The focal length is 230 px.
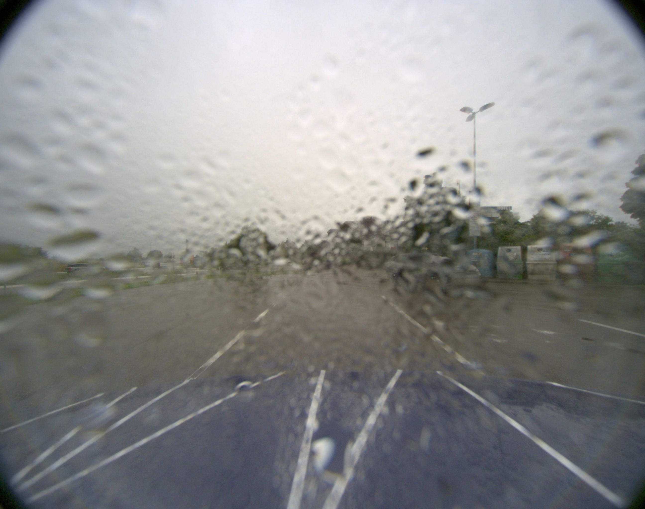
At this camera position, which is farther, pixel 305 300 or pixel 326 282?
pixel 326 282

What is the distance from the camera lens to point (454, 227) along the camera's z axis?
16.2 meters

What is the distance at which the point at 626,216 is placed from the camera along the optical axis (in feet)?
40.5

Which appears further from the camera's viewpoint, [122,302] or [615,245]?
[615,245]

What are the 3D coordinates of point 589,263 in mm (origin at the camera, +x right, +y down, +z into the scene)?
(11122, 280, 9497)

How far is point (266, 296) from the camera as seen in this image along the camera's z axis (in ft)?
31.5

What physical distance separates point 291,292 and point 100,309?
6541 mm

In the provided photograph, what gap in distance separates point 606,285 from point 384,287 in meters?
8.87

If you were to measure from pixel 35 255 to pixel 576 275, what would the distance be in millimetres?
72263

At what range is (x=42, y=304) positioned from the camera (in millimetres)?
8153

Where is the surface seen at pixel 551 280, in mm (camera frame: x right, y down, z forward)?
(10607, 1083, 10554)

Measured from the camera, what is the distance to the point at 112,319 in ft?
20.6

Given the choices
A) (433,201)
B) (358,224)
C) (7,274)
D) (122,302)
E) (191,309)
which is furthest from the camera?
(358,224)

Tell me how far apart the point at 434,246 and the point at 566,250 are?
7.30 meters

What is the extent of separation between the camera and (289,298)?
9.13 meters

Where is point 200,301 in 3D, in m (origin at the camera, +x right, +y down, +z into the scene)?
(-4.72, 1.70, 8.70)

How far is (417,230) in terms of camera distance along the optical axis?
658 inches

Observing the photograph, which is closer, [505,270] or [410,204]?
[505,270]

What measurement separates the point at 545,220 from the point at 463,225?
4077 centimetres

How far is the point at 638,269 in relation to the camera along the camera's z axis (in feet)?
27.5

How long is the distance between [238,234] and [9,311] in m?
18.6

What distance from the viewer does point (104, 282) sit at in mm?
23713

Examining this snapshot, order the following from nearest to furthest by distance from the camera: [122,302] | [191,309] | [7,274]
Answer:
[191,309], [122,302], [7,274]
